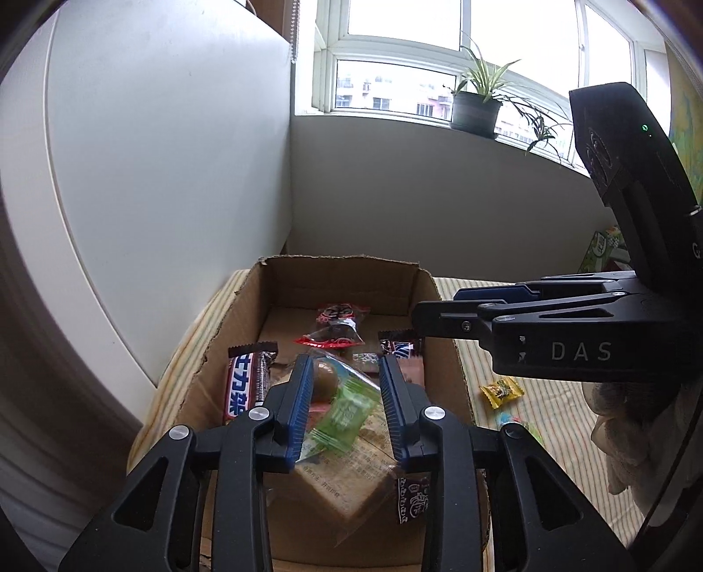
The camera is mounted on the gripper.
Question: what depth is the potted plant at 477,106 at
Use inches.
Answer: 21in.

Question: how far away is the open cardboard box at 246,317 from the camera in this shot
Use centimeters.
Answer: 22cm.

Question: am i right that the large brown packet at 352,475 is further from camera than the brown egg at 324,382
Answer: No.

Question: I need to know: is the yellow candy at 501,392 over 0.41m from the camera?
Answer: No.

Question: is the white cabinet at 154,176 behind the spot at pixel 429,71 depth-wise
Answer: No.

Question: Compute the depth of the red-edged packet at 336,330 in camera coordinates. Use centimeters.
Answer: 22cm.

